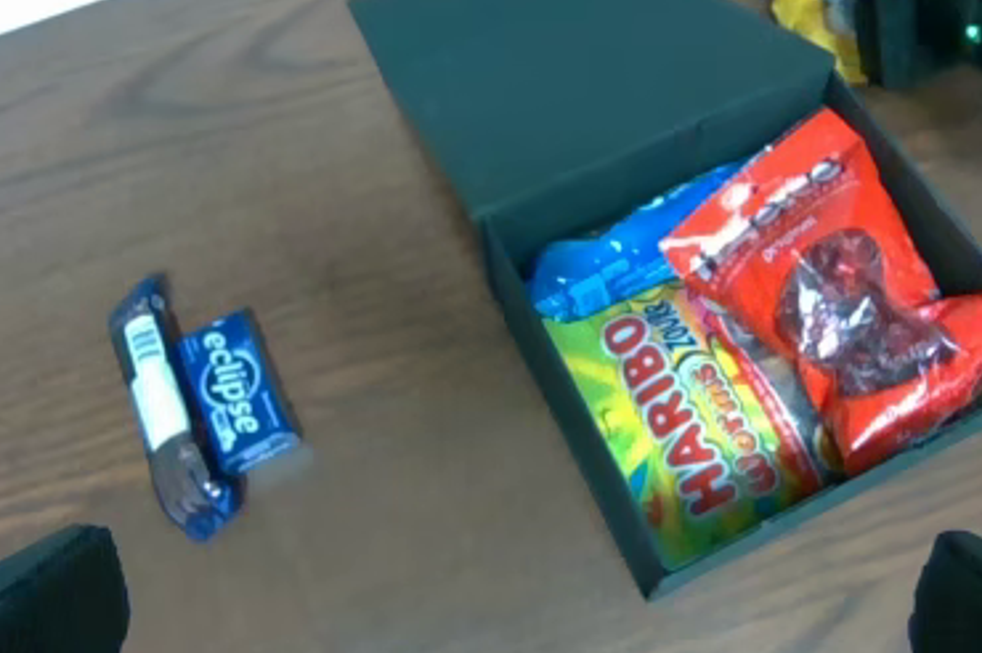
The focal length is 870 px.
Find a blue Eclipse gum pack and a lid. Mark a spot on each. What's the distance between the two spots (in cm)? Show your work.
Blue Eclipse gum pack: at (229, 375), depth ≈ 44.3 cm
Lid: at (553, 46), depth ≈ 52.6 cm
Offset in the image plane ≈ 25.6 cm
Depth offset = 52.6 - 44.3 = 8.3 cm
Straight-line distance = √(offset in the image plane² + depth offset²) = √(25.6² + 8.3²) = 26.9 cm
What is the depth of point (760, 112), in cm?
43.3
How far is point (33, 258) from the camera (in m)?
0.51
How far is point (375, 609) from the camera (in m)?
0.41
